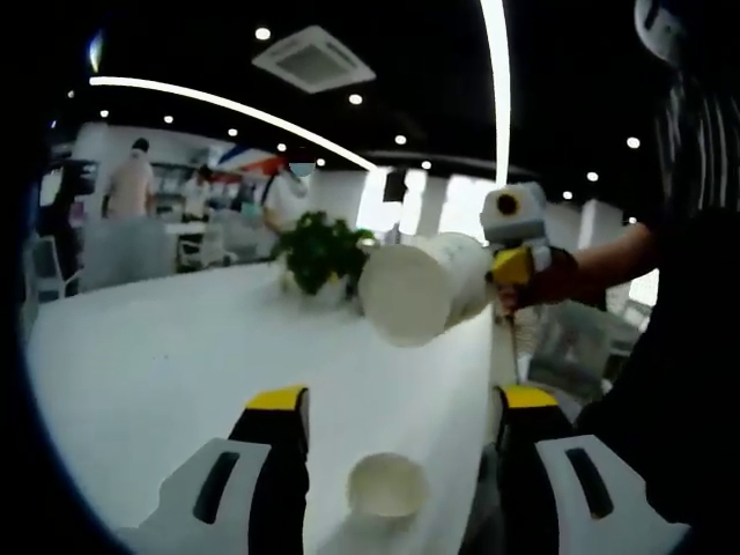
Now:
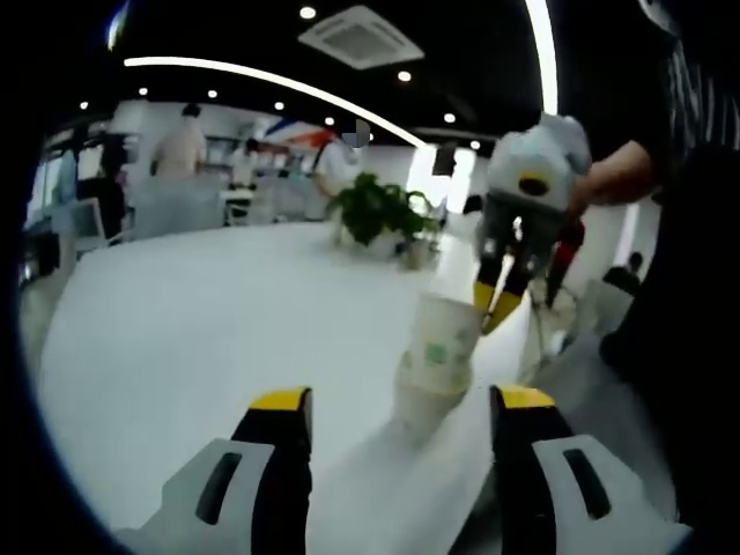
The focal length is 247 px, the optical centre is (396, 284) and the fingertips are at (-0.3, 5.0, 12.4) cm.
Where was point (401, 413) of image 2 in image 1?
[367, 509]
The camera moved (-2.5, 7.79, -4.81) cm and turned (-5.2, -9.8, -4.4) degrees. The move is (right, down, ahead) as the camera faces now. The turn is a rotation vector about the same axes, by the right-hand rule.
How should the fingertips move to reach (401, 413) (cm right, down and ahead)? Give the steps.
Same point in image 1: (367, 509)
Lens distortion: too large to triangulate
Estimated depth ≈ 22.8 cm
Right of the camera ≈ 0.6 cm
Down from the camera ≈ 13.1 cm
From the fingertips = (right, down, depth) − fingertips = (0.6, 13.1, 22.8) − (-0.3, 5.0, 12.4) = (0.9, 8.1, 10.4) cm
Would the fingertips close on that exact spot? no
